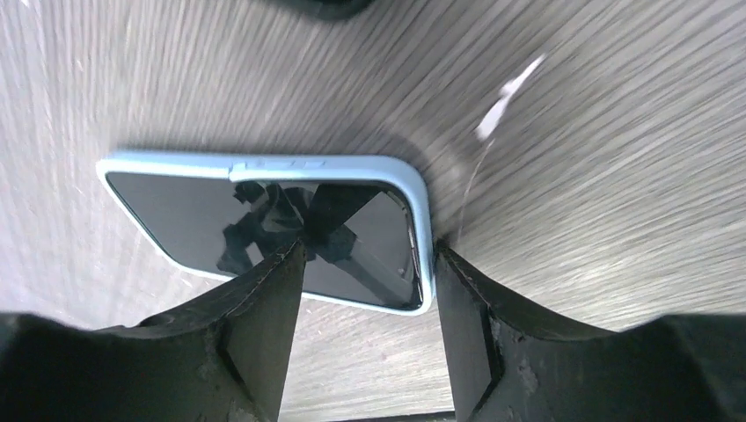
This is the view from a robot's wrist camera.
sideways offset of the light blue case located at (318,163) from fingertips: 0.7 in to the left
forward gap from the jaw tips along the approach axis to the light blue case located at (318,163): 0.5 in
